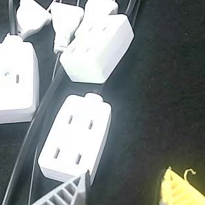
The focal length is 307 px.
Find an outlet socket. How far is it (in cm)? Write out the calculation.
Location: (76, 138)
Edge pixels: (50, 129), (103, 146)
Apparent span = sqrt((103 - 50)^2 + (146 - 129)^2) = 56 px
True span: about 3.0 cm
Distance from the camera = focal length * true span / apparent span = 307 * 3.0 / 56 = 16.4 cm
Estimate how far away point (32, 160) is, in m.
0.18
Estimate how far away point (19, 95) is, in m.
0.18
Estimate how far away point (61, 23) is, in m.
0.22
